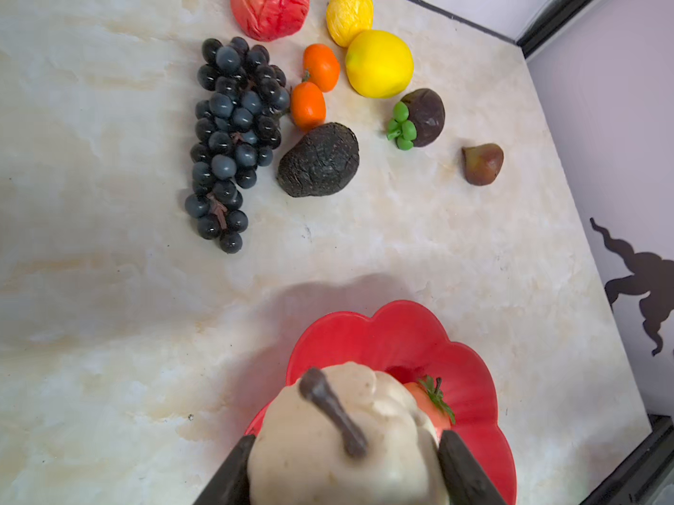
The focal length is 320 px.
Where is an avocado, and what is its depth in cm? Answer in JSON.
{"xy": [317, 167], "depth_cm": 27.9}
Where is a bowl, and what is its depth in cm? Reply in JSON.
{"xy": [397, 341], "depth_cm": 29.6}
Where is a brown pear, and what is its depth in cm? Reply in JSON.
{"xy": [483, 157], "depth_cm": 41.9}
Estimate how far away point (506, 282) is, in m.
0.441
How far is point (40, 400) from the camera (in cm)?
19.5
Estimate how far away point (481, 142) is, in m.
0.494
